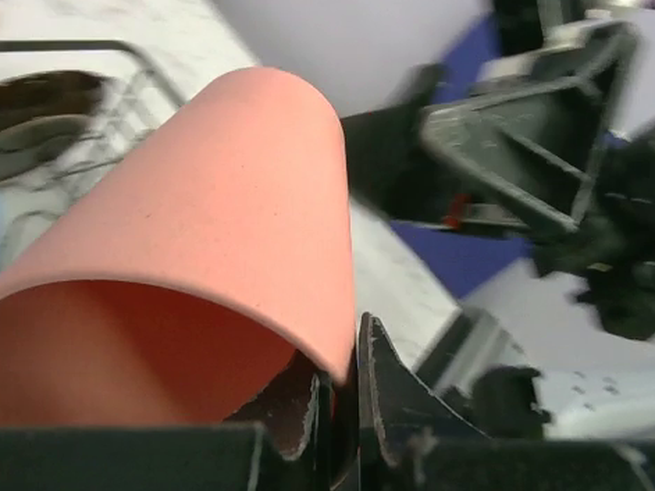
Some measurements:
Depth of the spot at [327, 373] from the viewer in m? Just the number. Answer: 0.098
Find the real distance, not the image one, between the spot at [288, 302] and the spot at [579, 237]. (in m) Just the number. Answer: 0.257
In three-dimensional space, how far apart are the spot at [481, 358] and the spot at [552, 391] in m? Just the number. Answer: 0.244
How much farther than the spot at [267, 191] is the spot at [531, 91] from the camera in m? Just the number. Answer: 0.097
